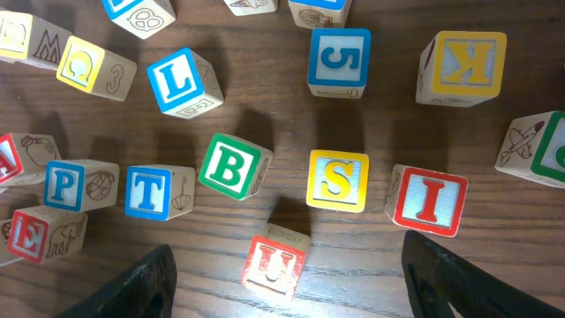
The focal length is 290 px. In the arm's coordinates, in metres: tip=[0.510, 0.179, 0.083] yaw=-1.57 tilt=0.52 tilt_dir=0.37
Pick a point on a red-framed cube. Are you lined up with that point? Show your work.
Red-framed cube: pixel (425, 201)
Going straight down, the gripper lands at: (308, 220)
Offset right in the picture ≈ 0.060 m
Offset up in the picture ≈ 0.016 m
Picture right, in the arm's axes = (cos(yaw), sin(yaw)) = (cos(-1.57), sin(-1.57)) = (0.001, -1.000)
Picture up, in the arm's axes = (-sin(yaw), cos(yaw)) = (1.000, 0.001)
Move = offset right · picture right + offset up · picture up = 0.060 · (0.001, -1.000) + 0.016 · (1.000, 0.001) = (0.016, -0.060) m
Goal = tip + move = (0.510, 0.179) + (0.016, -0.060) = (0.526, 0.119) m
Distance to move = √(0.016² + (-0.060)²) = 0.062 m
Lined up (within 0.02 m)? 0.062 ≥ 0.02, so no
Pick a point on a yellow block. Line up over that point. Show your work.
Yellow block: pixel (338, 173)
Going straight down, the gripper lands at: (308, 220)
Offset right in the picture ≈ 0.019 m
Offset up in the picture ≈ 0.030 m
Picture right, in the arm's axes = (cos(yaw), sin(yaw)) = (cos(-1.57), sin(-1.57)) = (0.001, -1.000)
Picture up, in the arm's axes = (-sin(yaw), cos(yaw)) = (1.000, 0.001)
Move = offset right · picture right + offset up · picture up = 0.019 · (0.001, -1.000) + 0.030 · (1.000, 0.001) = (0.030, -0.019) m
Goal = tip + move = (0.510, 0.179) + (0.030, -0.019) = (0.540, 0.160) m
Distance to move = √(0.030² + (-0.019)²) = 0.036 m
Lined up before the move (within 0.02 m)? 0.036 ≥ 0.02, so no
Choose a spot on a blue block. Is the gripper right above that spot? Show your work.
Blue block: pixel (147, 185)
Going straight down, the gripper lands at: (308, 220)
Offset right in the picture ≈ -0.092 m
Offset up in the picture ≈ 0.021 m
Picture right, in the arm's axes = (cos(yaw), sin(yaw)) = (cos(-1.57), sin(-1.57)) = (0.001, -1.000)
Picture up, in the arm's axes = (-sin(yaw), cos(yaw)) = (1.000, 0.001)
Move = offset right · picture right + offset up · picture up = -0.092 · (0.001, -1.000) + 0.021 · (1.000, 0.001) = (0.021, 0.092) m
Goal = tip + move = (0.510, 0.179) + (0.021, 0.092) = (0.531, 0.271) m
Distance to move = √(0.021² + 0.092²) = 0.094 m
Lined up (within 0.02 m)? 0.094 ≥ 0.02, so no
